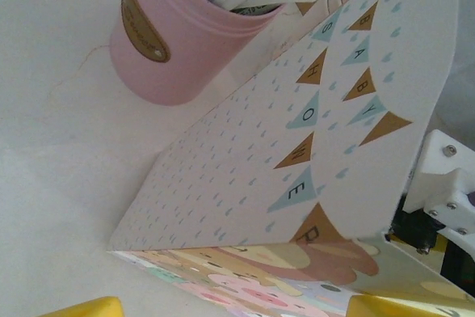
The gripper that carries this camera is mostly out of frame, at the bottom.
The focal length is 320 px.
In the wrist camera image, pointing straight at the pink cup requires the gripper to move up.
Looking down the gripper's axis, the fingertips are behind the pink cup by 18 cm.
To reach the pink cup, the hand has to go left.
